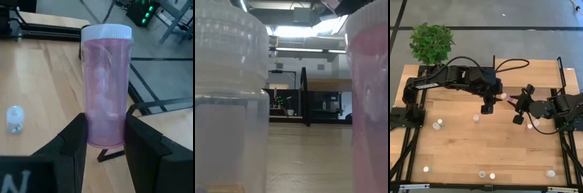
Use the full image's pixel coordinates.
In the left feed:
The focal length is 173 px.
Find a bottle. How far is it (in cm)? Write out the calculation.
Position in the image: (106, 91)
Edge pixels: (106, 23), (106, 149)
Apparent size = 149 − 23 = 126 px
Real size ≈ 6.6 cm
Depth = focal length × real size ÷ apparent size = 173 × 6.6 ÷ 126 = 9.1 cm
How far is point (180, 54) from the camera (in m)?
3.196
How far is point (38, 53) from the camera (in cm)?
57.3
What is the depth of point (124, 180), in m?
0.376
